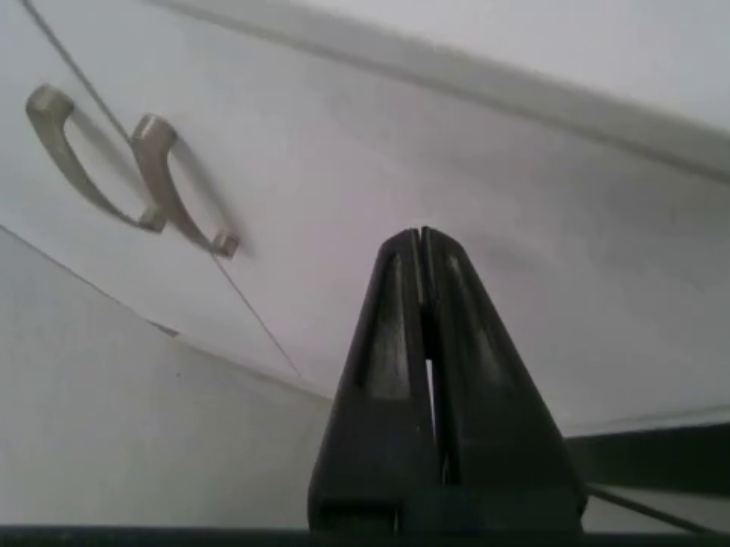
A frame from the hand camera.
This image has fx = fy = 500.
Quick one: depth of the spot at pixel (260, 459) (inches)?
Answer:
About 38.0 in.
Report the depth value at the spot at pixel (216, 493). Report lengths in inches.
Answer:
Approximately 37.4 in.
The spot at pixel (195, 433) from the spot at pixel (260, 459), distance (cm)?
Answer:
My estimate is 13.9 cm.
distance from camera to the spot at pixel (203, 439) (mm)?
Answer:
About 979 mm from the camera.
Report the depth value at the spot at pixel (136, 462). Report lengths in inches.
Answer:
I'd estimate 38.1 in.
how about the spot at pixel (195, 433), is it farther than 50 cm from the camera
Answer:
Yes.
